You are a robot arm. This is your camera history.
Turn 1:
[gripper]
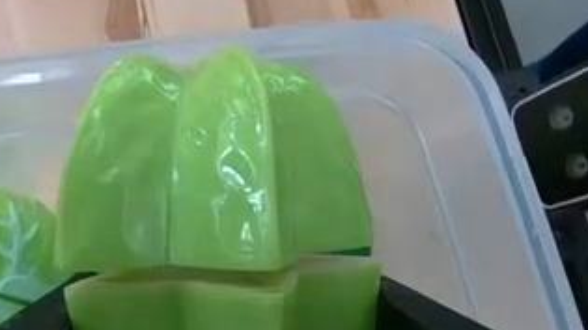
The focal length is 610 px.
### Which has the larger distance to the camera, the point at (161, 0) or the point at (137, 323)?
It would be the point at (161, 0).

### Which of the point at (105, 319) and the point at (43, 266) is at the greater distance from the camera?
The point at (43, 266), I'd say.

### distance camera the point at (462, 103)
It's about 16.4 cm away.

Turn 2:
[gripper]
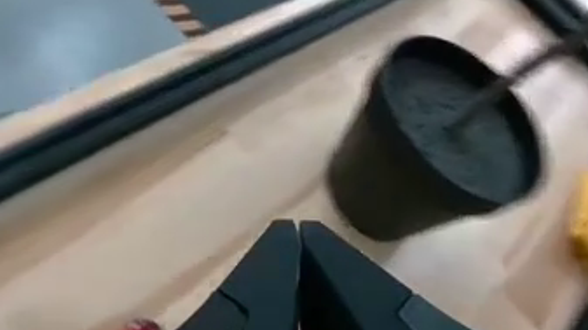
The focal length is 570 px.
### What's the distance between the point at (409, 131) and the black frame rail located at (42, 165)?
The distance is about 20.2 cm.

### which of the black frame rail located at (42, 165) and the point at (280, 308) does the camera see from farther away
That's the black frame rail located at (42, 165).

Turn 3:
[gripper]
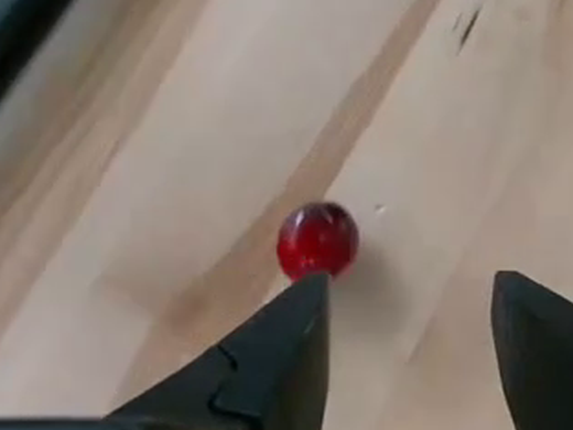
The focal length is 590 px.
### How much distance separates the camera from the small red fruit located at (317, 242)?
Approximately 15.8 cm.

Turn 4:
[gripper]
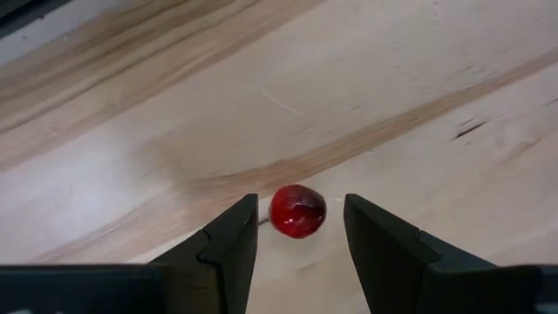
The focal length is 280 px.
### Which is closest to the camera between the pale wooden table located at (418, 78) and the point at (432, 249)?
The closer one is the point at (432, 249).

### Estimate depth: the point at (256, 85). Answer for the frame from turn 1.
Its depth is about 8.8 cm.

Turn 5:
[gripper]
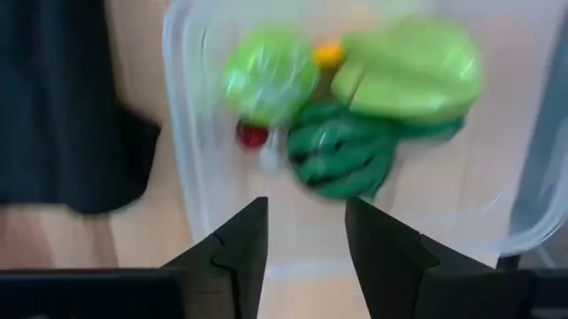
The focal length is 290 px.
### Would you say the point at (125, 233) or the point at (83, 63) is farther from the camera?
The point at (125, 233) is the farther one.

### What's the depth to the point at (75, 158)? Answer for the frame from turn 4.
It's 11.3 cm away.

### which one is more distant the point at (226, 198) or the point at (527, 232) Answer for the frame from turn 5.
It's the point at (527, 232).

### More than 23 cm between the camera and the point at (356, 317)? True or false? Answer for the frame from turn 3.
False.

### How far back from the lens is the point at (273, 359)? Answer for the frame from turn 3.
Its depth is about 7.2 cm.

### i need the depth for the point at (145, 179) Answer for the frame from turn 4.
11.9 cm.

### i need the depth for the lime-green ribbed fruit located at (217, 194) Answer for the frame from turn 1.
Close to 8.1 cm.

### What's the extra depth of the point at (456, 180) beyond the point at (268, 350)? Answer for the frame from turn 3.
10.0 cm, approximately.

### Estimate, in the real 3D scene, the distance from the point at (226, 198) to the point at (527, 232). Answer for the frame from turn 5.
roughly 25.7 cm

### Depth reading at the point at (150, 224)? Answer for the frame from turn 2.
The depth is 32.7 cm.

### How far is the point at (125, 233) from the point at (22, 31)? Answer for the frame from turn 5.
13.8 cm or so.

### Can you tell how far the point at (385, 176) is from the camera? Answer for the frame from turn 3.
Somewhere near 17.7 cm.

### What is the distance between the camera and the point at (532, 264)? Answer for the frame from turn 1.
The camera is 15.4 cm from the point at (532, 264).

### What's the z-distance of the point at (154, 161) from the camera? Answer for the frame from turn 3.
It's about 18.4 cm away.

